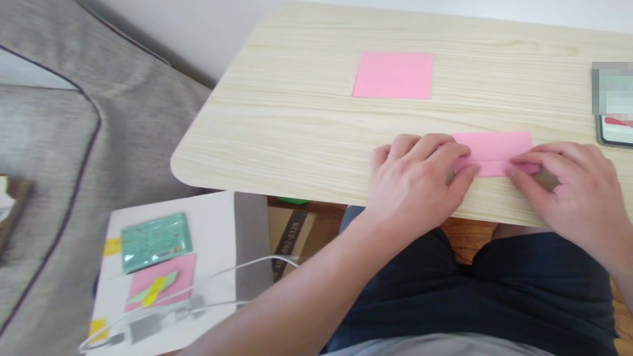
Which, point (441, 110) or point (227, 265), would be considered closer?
point (441, 110)

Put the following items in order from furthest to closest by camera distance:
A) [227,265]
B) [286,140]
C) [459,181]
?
[227,265] → [286,140] → [459,181]

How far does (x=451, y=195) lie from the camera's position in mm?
225

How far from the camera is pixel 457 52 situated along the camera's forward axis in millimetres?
301

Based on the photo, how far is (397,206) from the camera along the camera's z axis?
23.2cm

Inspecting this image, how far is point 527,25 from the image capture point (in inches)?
10.32

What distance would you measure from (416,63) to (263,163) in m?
0.27

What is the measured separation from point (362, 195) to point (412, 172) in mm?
89

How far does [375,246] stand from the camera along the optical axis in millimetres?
239

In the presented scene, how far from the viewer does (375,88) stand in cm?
32.4

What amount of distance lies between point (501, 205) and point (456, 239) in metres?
0.72

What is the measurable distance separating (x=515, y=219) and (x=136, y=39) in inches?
32.60

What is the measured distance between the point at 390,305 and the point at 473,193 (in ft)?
0.72

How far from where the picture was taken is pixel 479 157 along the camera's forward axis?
0.26 metres

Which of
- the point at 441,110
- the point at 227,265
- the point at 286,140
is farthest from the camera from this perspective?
the point at 227,265

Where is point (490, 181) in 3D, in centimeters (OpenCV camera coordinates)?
(18.4, 1.1, 24.3)

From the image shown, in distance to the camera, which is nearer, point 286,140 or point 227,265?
point 286,140

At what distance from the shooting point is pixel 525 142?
9.32 inches

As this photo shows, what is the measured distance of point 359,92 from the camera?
0.33 m

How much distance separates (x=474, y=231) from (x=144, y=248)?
0.86 metres

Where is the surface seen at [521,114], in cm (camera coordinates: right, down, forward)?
(24.5, -10.2, 24.5)

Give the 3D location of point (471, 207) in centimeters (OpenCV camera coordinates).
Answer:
(15.7, 4.7, 24.4)
